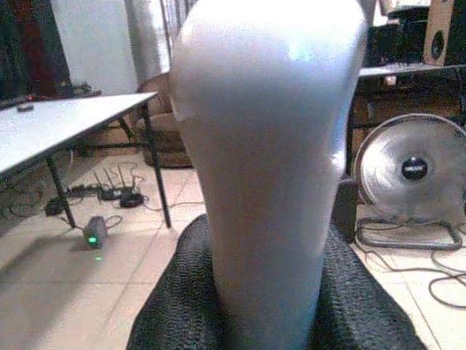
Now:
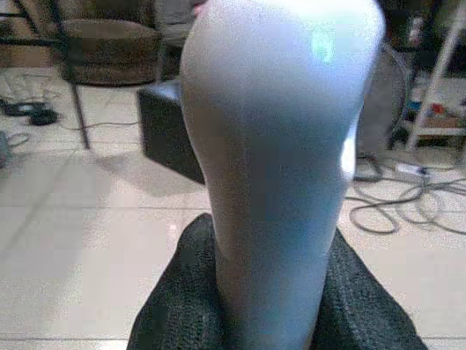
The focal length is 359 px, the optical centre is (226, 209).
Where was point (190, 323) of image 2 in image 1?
on the gripper
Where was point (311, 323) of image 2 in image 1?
on the gripper
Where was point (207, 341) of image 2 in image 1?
on the gripper
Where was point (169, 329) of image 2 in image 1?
on the gripper
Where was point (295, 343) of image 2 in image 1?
on the gripper
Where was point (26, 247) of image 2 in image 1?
[120, 320]
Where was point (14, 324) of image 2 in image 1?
out of view
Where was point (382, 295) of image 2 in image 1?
on the gripper
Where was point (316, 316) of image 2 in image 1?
on the gripper
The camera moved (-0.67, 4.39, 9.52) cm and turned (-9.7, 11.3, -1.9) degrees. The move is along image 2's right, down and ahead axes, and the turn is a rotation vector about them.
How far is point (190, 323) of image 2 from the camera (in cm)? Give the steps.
Same point in image 1: it moves with the camera, so can't triangulate
Depth ≈ 5.5 cm
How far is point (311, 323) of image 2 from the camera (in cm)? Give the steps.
Same point in image 1: it moves with the camera, so can't triangulate
Depth ≈ 6.5 cm
